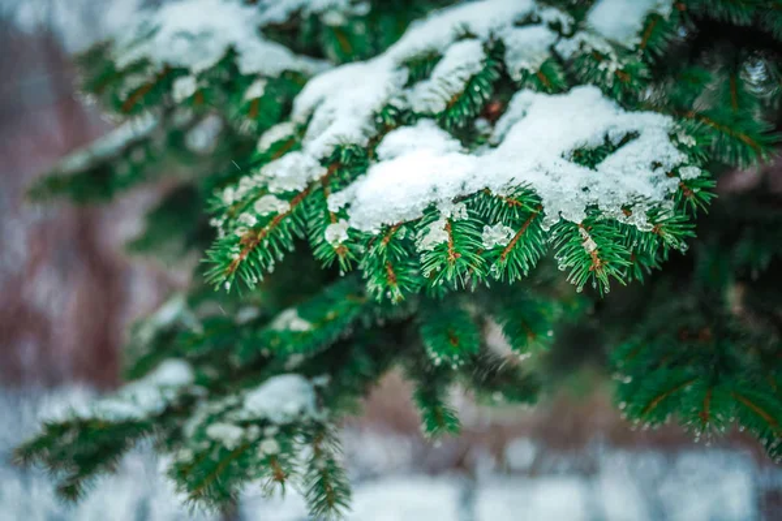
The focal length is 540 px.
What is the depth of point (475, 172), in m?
0.316
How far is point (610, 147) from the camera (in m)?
0.328
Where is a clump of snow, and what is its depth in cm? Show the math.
Position in the image: (531, 164)
Opposite edges: (338, 193), (674, 146)
Apparent size = √((674 - 338)² + (193 - 146)²) = 339 px
Physical size ≈ 20.0 cm
Depth = focal length · physical size / apparent size = 540 · 20.0 / 339 = 31.9 cm
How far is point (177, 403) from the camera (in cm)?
43.8
